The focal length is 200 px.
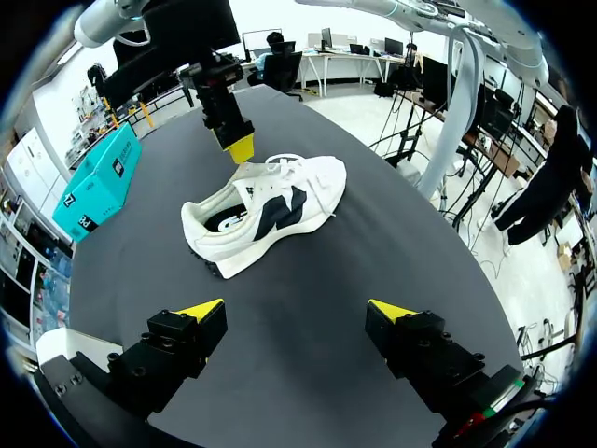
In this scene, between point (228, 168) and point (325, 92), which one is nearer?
point (228, 168)

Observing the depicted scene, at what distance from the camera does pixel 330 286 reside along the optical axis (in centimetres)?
26.8

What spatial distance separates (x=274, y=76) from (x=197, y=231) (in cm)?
242.6

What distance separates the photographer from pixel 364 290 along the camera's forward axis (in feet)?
0.85

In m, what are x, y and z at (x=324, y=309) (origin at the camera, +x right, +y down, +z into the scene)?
(0.037, 0.109, 0.250)

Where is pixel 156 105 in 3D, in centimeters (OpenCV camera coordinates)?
(-223.6, -195.4, 206.3)

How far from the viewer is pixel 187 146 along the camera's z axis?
0.54 m

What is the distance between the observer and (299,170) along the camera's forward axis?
0.921ft

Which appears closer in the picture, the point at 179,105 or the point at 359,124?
the point at 359,124

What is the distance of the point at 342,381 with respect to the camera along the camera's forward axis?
192 mm

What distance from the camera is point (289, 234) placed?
1.004 feet

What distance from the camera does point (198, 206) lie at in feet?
0.81

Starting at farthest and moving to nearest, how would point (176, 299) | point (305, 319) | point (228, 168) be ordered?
point (228, 168)
point (176, 299)
point (305, 319)

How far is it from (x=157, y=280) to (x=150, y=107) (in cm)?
338.8

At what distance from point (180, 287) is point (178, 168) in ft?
1.18

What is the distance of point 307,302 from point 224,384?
170 millimetres

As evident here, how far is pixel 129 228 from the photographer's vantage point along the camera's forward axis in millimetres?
361
